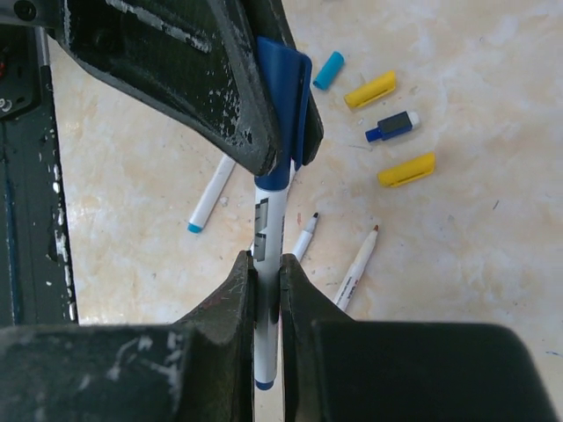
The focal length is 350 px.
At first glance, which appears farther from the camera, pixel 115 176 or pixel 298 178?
pixel 115 176

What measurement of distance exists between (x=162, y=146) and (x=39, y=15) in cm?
21.7

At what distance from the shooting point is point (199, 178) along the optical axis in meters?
0.30

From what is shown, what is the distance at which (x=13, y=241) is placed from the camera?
0.35 metres

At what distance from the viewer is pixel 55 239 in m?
0.34

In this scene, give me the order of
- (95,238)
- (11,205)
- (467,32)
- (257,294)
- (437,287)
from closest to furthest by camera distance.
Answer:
(257,294), (437,287), (467,32), (95,238), (11,205)

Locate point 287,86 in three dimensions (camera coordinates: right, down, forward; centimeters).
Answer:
(0.2, -3.4, 9.1)

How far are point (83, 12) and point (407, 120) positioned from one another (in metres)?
0.21

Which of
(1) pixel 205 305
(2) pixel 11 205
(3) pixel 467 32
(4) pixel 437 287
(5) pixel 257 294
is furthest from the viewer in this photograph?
(2) pixel 11 205

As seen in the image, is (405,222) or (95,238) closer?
(405,222)

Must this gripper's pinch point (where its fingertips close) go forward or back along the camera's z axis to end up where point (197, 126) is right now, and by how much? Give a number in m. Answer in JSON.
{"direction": "back", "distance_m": 0.044}

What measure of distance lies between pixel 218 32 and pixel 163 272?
247mm

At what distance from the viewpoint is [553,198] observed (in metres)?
0.23

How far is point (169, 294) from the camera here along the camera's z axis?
0.29 metres

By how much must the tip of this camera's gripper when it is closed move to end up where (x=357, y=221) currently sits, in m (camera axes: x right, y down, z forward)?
(0.062, -0.014, 0.114)

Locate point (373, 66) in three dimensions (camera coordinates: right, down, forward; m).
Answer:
(0.075, -0.121, 0.280)

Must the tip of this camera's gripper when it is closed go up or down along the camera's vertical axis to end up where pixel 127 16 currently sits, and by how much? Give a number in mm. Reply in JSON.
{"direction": "up", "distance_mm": 83}

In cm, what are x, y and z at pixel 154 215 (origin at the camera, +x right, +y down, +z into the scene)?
(-11.5, 0.2, 31.1)

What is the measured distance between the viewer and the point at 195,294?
28.8 centimetres

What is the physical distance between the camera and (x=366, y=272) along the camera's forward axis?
0.836ft

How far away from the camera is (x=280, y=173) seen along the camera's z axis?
0.10 metres

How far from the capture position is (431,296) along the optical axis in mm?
241

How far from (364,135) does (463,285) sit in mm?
131

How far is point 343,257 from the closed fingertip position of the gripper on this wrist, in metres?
0.12

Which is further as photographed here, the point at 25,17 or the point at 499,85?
the point at 499,85

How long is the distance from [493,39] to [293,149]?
0.25 meters

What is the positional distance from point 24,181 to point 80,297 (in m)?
0.14
